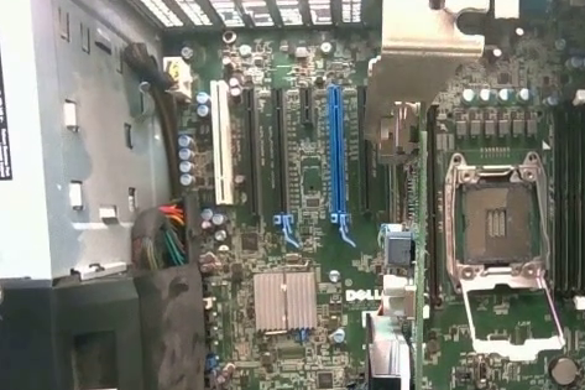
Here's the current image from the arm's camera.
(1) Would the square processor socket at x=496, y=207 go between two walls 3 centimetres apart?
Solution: No.
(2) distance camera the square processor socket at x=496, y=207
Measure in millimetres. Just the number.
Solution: 358
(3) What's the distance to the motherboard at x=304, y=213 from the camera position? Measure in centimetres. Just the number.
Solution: 35.7
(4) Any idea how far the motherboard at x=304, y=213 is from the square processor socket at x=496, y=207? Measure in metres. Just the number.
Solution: 0.141
